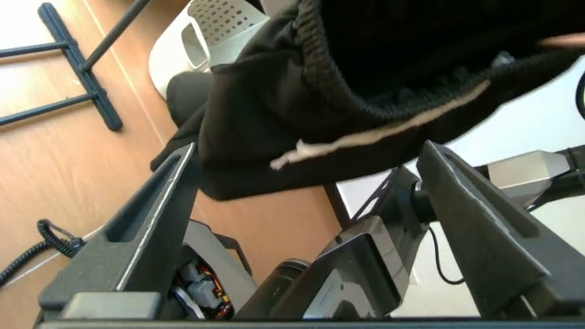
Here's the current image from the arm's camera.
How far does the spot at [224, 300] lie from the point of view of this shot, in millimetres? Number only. 917
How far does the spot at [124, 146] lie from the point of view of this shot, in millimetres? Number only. 975
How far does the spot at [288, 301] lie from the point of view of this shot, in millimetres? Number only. 386
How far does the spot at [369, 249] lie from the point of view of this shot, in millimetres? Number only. 479
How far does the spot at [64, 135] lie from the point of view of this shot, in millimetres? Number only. 853
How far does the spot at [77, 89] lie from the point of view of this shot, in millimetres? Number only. 902
